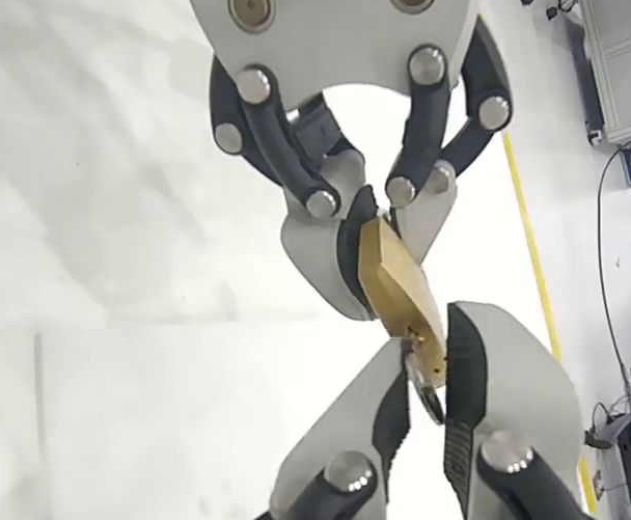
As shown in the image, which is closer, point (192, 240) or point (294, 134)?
point (294, 134)

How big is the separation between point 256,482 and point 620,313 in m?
3.25

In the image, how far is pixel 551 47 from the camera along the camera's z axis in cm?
276.2

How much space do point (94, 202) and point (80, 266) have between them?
2.9 cm

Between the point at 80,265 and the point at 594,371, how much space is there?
2718 millimetres

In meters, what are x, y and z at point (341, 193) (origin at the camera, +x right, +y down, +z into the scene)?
(0.010, -0.020, 0.155)

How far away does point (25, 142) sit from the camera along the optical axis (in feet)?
0.73

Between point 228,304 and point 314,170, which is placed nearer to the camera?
point 314,170

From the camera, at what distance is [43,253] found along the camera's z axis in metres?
0.22

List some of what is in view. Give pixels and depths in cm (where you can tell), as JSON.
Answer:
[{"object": "small key", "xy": [426, 388]}, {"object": "brass padlock", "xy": [398, 290], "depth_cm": 13.9}]

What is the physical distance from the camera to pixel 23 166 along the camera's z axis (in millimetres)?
221

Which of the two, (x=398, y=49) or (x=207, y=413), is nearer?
(x=398, y=49)

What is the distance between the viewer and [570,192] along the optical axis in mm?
2570

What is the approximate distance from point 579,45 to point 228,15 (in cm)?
372.6

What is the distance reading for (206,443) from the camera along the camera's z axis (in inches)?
9.25

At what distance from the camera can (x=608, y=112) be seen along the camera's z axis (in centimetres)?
291.3

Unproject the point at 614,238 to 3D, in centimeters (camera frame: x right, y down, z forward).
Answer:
(196.3, -17.4, 297.5)

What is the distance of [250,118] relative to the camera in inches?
5.55
